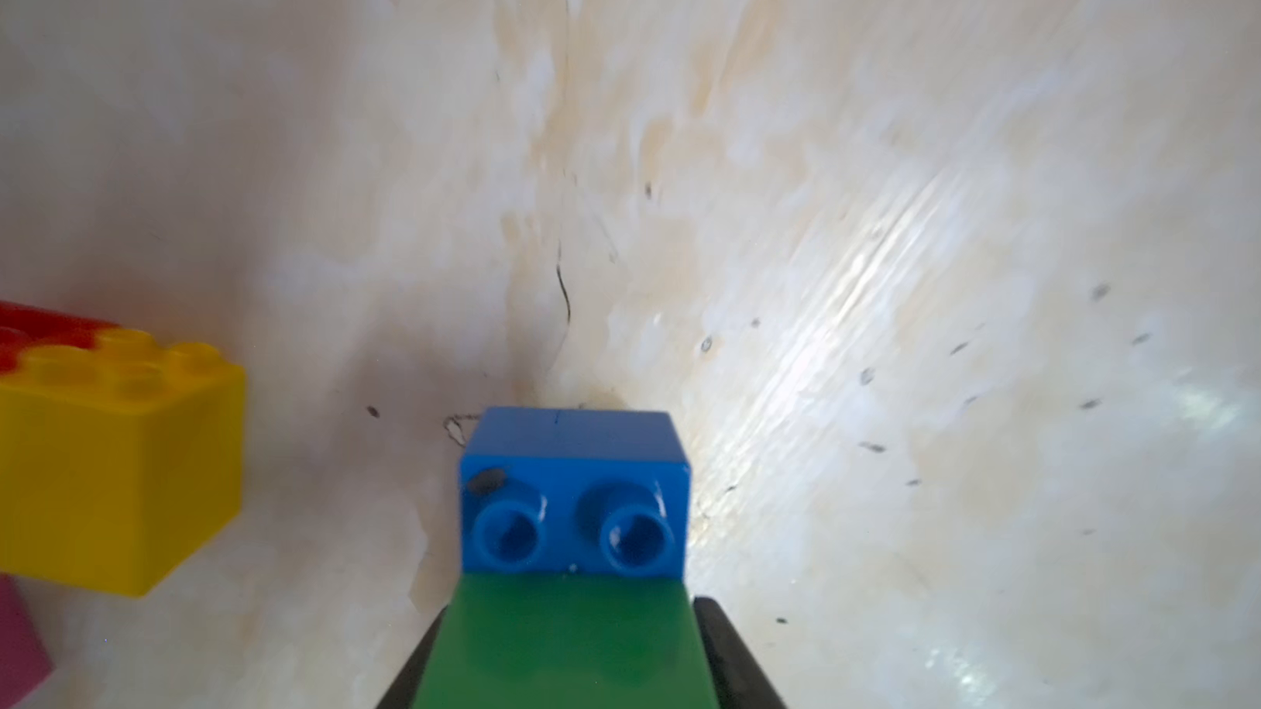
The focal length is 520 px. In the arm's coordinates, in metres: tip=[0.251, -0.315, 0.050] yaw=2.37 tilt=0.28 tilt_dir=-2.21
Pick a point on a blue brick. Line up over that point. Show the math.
Blue brick: pixel (575, 490)
Spot straight below the gripper: (577, 517)
Error right in the picture ≈ 0.001 m
Error up in the picture ≈ 0.032 m
Picture right, in the arm's axes = (cos(yaw), sin(yaw)) = (cos(2.37), sin(2.37)) = (-0.717, 0.697)
Picture up, in the arm's axes = (-sin(yaw), cos(yaw)) = (-0.697, -0.717)
Move = error right × picture right + error up × picture up = 0.001 × (-0.717, 0.697) + 0.032 × (-0.697, -0.717) = (-0.023, -0.022) m
New position = tip + move = (0.251, -0.315) + (-0.023, -0.022) = (0.228, -0.337) m
Distance to move = √((-0.023)² + (-0.022)²) = 0.032 m
Lined up before moving (within 0.02 m)? 0.032 ≥ 0.02, so no
